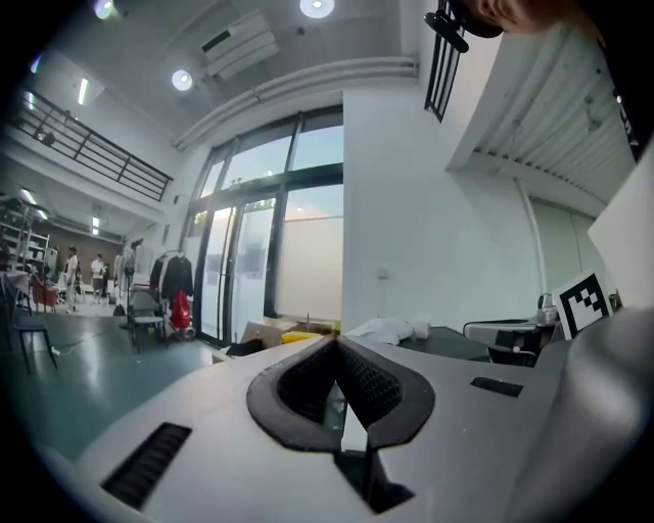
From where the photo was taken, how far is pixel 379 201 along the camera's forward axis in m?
1.467

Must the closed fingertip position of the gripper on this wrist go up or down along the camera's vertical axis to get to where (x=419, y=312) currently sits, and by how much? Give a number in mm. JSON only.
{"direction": "down", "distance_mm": 428}

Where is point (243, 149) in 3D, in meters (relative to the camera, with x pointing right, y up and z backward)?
(-1.964, 2.415, -2.782)

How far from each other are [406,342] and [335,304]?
114.8 centimetres

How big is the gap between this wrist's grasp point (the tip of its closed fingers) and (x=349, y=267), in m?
1.310

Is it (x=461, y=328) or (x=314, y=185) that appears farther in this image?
(x=314, y=185)

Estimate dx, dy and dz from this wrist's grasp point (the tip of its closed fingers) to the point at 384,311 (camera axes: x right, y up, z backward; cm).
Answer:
(45.9, -42.0, -117.4)

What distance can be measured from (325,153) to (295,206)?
102.5 cm

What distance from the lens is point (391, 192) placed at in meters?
1.456

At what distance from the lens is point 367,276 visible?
1.367 metres

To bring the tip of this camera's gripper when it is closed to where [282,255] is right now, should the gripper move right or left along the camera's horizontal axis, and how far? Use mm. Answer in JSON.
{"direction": "left", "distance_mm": 652}

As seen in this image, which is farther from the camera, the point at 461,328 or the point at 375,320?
the point at 461,328

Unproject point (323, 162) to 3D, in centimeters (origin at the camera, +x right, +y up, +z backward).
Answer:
(-12.5, 144.4, -215.2)

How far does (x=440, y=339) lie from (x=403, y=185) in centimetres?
144.2

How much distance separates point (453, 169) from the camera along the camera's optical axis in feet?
4.401

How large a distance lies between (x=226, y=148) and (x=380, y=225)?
13.979 feet

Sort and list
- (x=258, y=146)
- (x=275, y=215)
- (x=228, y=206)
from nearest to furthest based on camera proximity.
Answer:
(x=275, y=215) → (x=228, y=206) → (x=258, y=146)

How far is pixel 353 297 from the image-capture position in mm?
1355

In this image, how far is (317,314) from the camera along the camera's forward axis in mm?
1729

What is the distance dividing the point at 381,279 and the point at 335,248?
2.304ft

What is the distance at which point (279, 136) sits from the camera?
2.587 m

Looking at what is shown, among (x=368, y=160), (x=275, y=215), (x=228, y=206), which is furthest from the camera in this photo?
(x=228, y=206)

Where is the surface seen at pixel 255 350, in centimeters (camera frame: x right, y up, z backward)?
(-66.0, -82.0, -115.7)

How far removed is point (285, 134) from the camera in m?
2.555

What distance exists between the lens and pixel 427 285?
4.063 ft

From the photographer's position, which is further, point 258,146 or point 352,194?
point 258,146

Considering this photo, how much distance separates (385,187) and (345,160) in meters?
0.592
